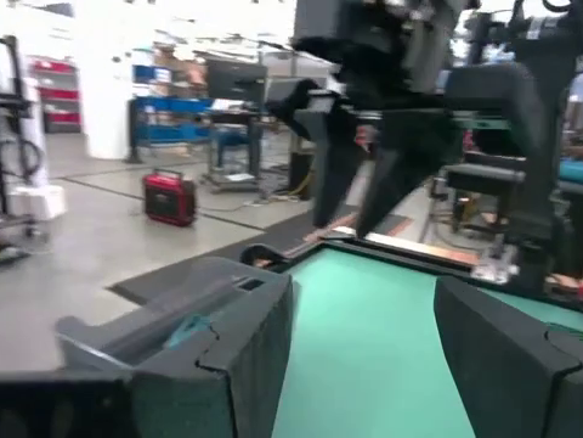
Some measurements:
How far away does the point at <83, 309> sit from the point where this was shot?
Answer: In this image, the depth of the point at <83, 309> is roughly 1992 mm.
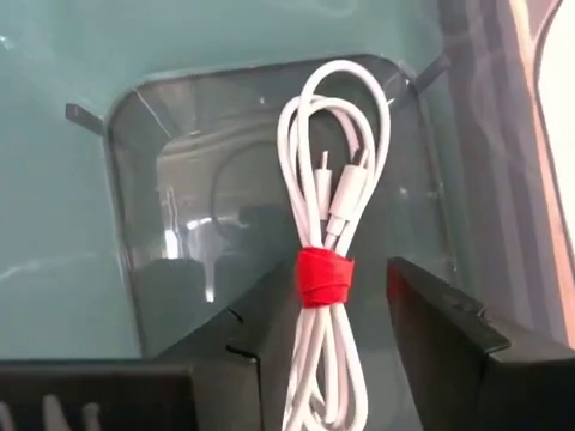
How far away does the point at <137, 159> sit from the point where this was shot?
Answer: In this image, the depth of the point at <137, 159> is roughly 144 mm.
